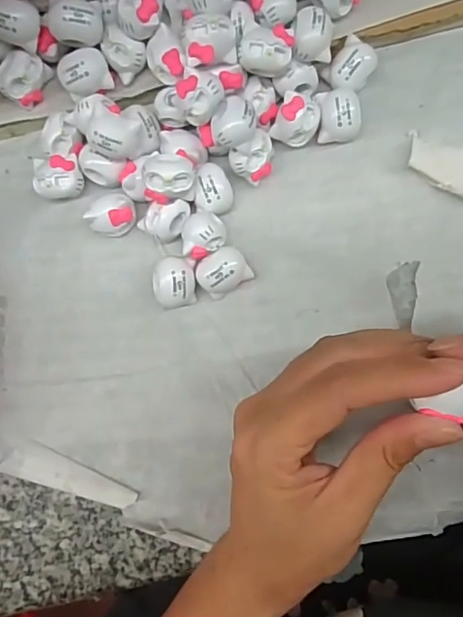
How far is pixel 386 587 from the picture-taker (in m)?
0.26

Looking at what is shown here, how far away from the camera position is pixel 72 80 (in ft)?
0.84

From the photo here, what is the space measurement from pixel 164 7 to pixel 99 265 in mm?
132

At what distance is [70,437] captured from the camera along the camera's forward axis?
0.27 m

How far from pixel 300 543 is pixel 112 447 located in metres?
0.12

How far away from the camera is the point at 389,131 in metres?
0.27

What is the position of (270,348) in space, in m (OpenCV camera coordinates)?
(0.020, 0.020, 0.263)

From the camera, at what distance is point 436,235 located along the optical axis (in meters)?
0.26

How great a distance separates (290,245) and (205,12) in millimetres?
115

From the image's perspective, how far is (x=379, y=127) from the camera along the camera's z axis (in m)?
0.28

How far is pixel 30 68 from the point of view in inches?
10.13

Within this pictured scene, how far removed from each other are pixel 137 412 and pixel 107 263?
0.262 feet

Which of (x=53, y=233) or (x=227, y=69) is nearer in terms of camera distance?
(x=227, y=69)

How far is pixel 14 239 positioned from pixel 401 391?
216mm

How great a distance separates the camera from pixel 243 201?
273 mm

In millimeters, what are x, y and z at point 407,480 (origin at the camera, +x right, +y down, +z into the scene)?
(85, 83, 252)

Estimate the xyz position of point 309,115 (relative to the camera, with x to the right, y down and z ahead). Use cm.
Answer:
(3.8, -9.6, 25.7)

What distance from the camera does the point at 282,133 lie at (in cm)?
26.4

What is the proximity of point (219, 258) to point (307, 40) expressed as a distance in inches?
4.42
